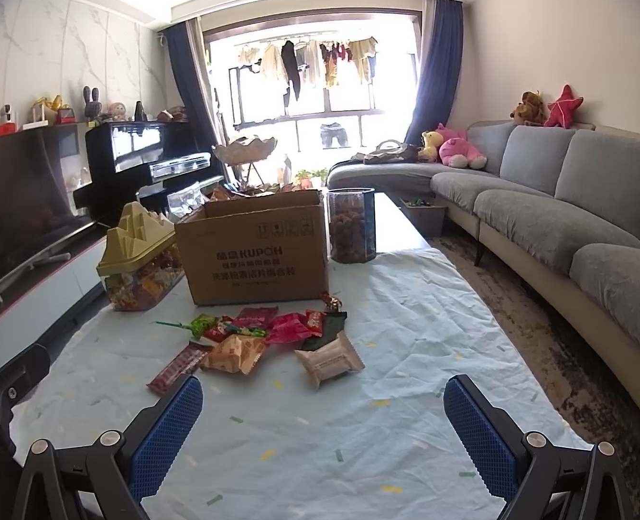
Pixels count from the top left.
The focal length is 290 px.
Range to the surface at (540, 317)? (in cm)
The depth is 93.1 cm.
Give the depth of the surface at (286, 133) relative to the camera. (in cm)
That's 417.1 cm.
please estimate depth for the surface at (343, 250)
(in cm)
The surface at (343, 250) sits about 57.6 cm away.
Depth of the surface at (306, 36) from the viewer? (in cm)
278.9 cm, roughly.
